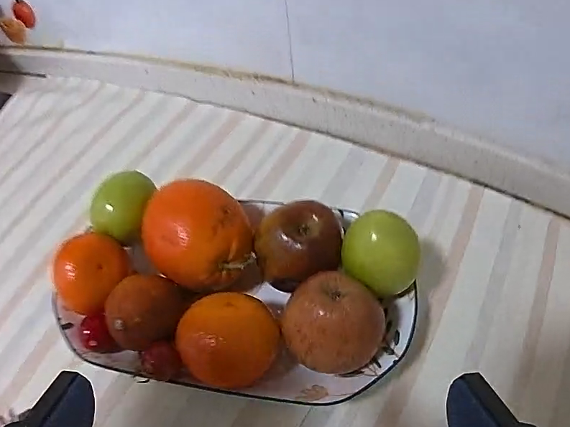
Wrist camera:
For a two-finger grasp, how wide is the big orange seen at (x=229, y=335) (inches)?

2.4 inches

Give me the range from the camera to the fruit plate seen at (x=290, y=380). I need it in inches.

11.2 inches

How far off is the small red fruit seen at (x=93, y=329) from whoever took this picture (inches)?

11.6 inches

